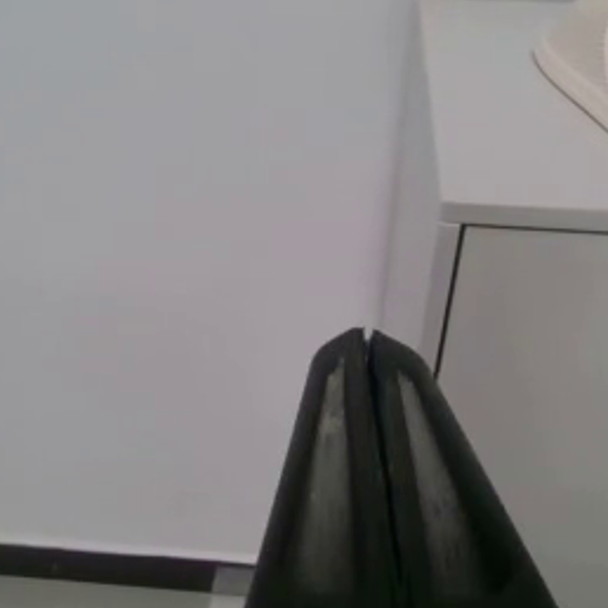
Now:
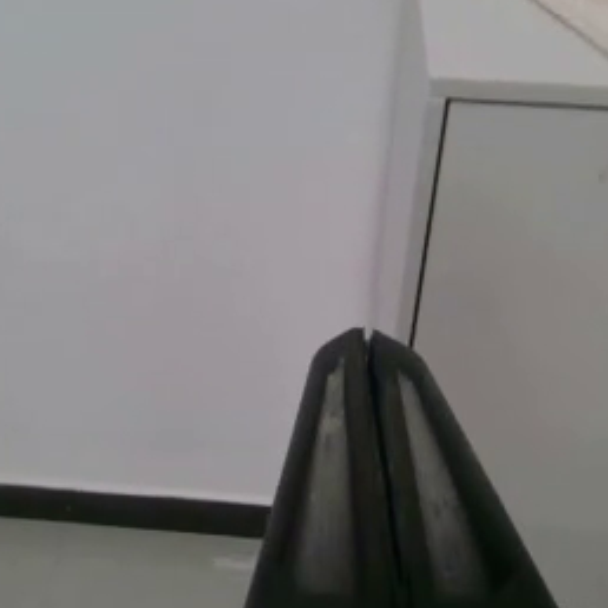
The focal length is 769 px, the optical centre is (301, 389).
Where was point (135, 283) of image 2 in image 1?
[122, 348]
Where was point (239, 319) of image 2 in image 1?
[232, 384]
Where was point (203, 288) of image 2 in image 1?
[194, 354]
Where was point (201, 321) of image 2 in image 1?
[192, 386]
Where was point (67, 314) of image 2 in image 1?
[50, 378]
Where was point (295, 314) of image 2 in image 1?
[292, 380]
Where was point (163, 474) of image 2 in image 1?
[155, 535]
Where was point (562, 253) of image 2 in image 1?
[589, 382]
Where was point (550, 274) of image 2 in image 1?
[575, 403]
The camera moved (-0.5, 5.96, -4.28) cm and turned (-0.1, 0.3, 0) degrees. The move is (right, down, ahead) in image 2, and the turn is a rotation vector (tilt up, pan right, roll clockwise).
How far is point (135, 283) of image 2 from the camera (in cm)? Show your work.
Match in image 1: (122, 348)
Lens distortion: small
Without the rotation = (122, 348) rotated by (0.1, -0.3, 0) degrees = (118, 347)
Disparity in y = 347 - 283 = 64 px
Pixels from centre = 347 - 389 = -42 px
Depth = (focal length × move down - pixels from centre × move ahead) / disparity = (769 × 5.96 - (-42) × (-4.28)) / 64 = (4583.24 - 179.76) / 64 = 4403.48 / 64 = 68.8 cm
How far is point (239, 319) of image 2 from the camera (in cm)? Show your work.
Match in image 1: (232, 384)
Lens distortion: small
Without the rotation = (232, 384) rotated by (0.1, -0.3, 0) degrees = (228, 383)
Disparity in y = 383 - 319 = 64 px
Pixels from centre = 383 - 389 = -6 px
Depth = (focal length × move down - pixels from centre × move ahead) / disparity = (769 × 5.96 - (-6) × (-4.28)) / 64 = (4583.24 - 25.68) / 64 = 4557.56 / 64 = 71.2 cm
